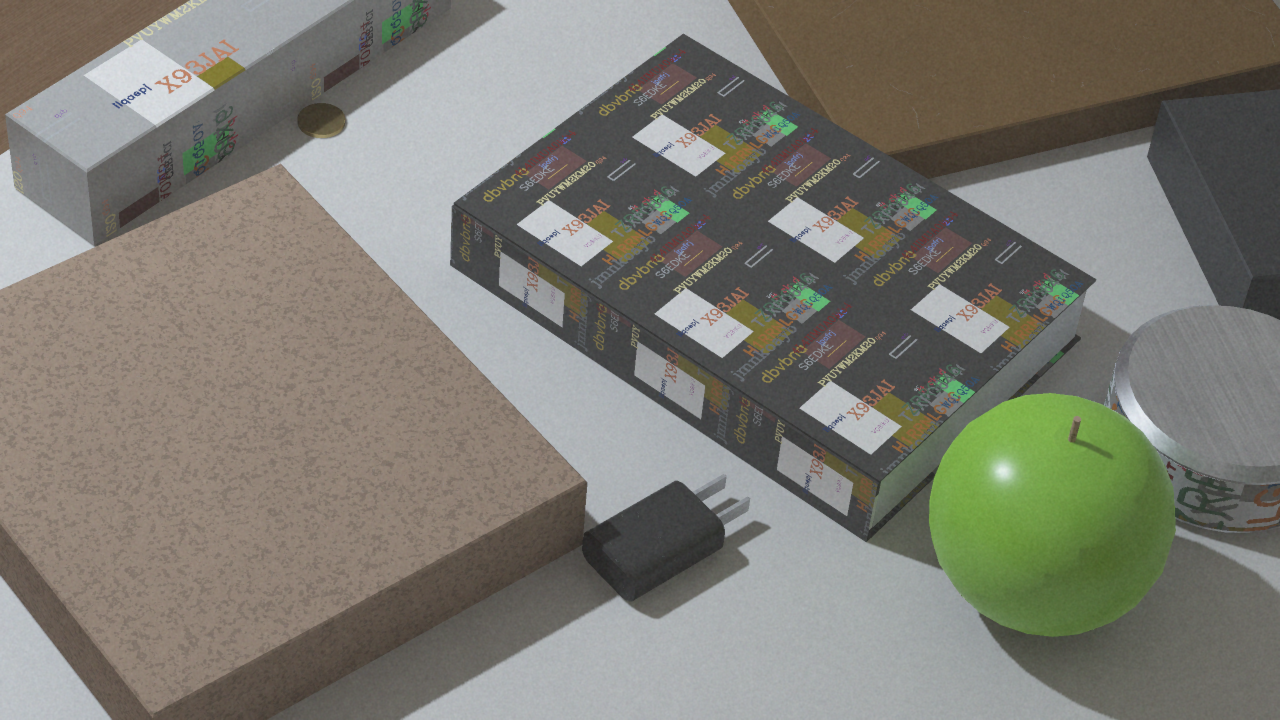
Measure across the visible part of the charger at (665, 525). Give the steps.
True size ~ 2.9 cm
Endpoints: (648, 496), (689, 566)
Size in pixels = sqrt((689 - 648)**2 + (566 - 496)**2) = 81 px
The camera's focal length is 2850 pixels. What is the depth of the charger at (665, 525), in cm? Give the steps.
Depth = focal length * true size / size in pixels = 2850 * 2.9 / 81 = 102.0 cm
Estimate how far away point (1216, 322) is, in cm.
102.3
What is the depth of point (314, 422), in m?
0.96
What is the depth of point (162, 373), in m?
0.97
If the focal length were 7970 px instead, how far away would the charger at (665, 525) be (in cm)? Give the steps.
Depth = focal length * true size / size in pixels = 7970 * 2.9 / 81 = 285.3 cm
